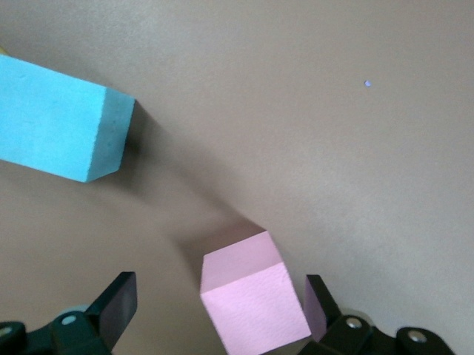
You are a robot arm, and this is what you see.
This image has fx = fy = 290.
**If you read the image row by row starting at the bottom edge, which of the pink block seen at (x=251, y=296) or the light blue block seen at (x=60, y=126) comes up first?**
the pink block

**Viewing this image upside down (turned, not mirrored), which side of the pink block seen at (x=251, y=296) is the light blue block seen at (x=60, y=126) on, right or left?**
right

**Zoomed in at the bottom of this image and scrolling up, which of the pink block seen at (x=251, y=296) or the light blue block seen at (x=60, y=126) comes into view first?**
the pink block

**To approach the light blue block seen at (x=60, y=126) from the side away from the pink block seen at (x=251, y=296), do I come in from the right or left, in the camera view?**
left

